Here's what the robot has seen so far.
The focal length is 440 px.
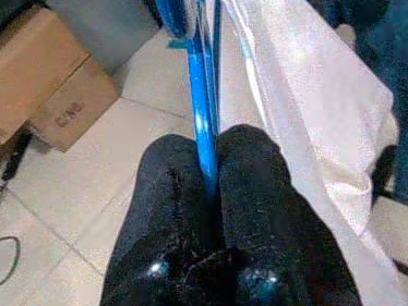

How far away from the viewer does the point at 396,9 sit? The depth of the point at 396,9 is 438 mm.
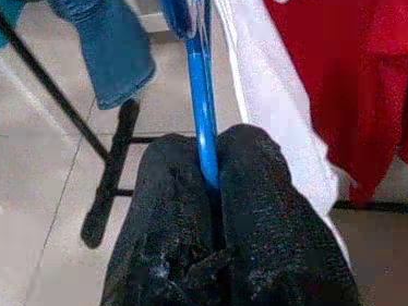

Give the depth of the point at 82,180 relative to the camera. In this image, the depth of the point at 82,180 is roughly 1077 mm.
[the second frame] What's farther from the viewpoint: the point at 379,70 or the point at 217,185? Of the two, the point at 379,70 and the point at 217,185, the farther is the point at 379,70.
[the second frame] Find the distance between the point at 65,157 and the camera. The range from the camera to the point at 65,157 is 1126 mm.
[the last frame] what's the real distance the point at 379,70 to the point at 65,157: distance from the point at 379,70 to the point at 65,157 is roughly 850 mm
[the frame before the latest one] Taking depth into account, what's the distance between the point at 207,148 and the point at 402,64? A string stretched from the point at 207,148 to the point at 402,64 would measure 471 mm.
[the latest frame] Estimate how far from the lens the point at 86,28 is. The image puts the point at 86,28 at a depth of 500 mm.
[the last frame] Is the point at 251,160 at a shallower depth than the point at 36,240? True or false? True
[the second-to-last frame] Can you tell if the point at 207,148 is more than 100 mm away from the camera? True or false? False
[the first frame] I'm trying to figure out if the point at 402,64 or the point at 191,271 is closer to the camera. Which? When the point at 402,64 and the point at 191,271 are compared by distance to the camera, the closer is the point at 191,271.
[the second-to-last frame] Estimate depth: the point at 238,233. The camera is separated from the point at 238,233 by 66 mm.
